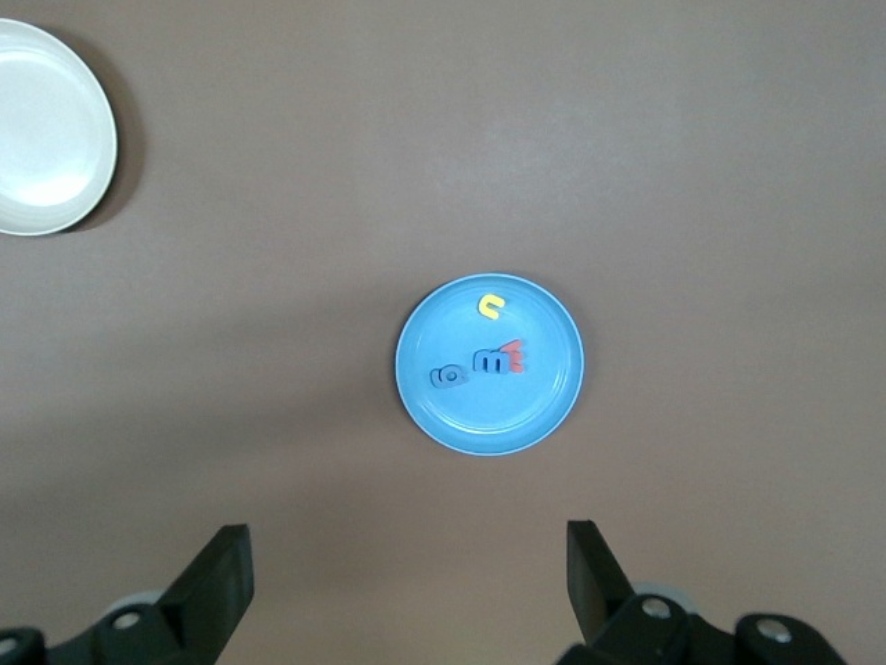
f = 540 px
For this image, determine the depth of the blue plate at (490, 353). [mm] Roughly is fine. 580 mm
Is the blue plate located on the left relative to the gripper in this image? no
